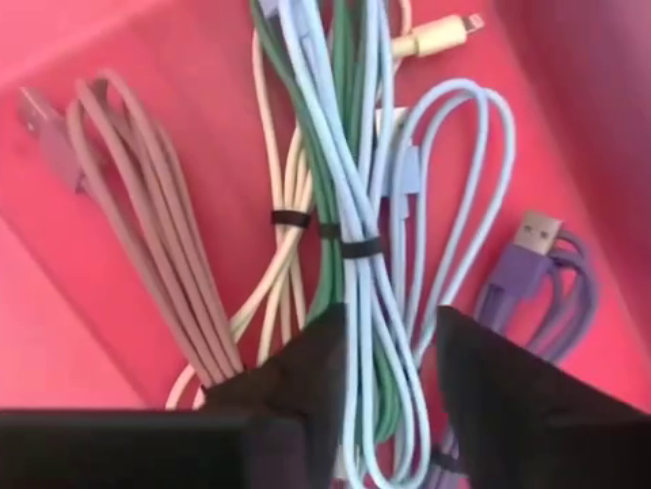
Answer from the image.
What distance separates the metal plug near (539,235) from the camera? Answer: Approximately 14.1 centimeters.
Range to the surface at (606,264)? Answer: 16.5 centimeters or so.
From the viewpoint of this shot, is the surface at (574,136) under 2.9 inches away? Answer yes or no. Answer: no
